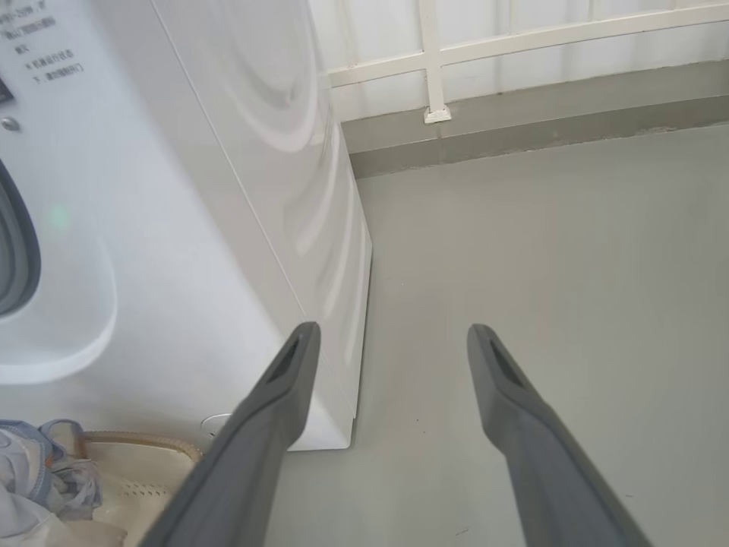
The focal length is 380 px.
Between the surface at [720, 415] and the surface at [481, 298], the one that lies farther from the camera is the surface at [481, 298].
From the viewpoint of this photo, the surface at [564, 234] is 658 millimeters away.
The depth of the surface at [620, 451] is 387 millimeters.
